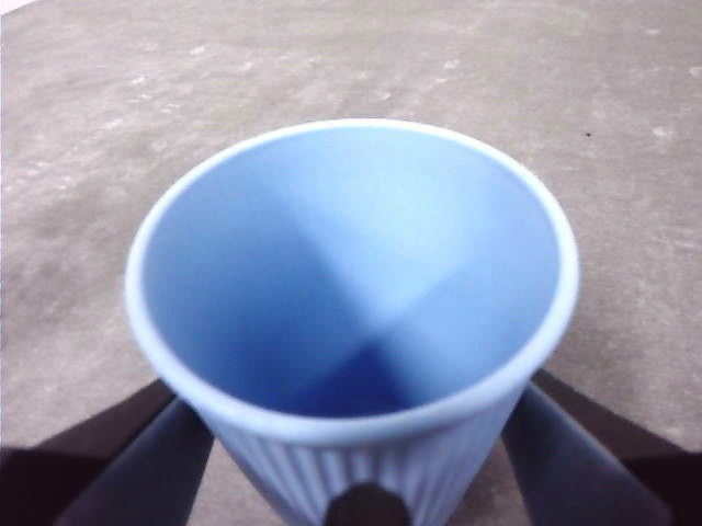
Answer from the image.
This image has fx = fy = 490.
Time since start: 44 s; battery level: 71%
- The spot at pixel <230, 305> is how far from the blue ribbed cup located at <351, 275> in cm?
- About 3.4 cm.
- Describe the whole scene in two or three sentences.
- A light blue cup with a ribbed outside is seen from above, with its open top facing the camera. Dark gripper fingers reach in from the lower left and lower right on either side of it. Behind it is a plain grey-brown surface with a few pale marks.
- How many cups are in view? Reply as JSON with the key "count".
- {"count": 1}
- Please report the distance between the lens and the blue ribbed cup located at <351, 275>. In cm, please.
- Around 13.2 cm.
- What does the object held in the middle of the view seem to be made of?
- It seems to be made of plastic.
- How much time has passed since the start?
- 44 seconds have passed since the start.
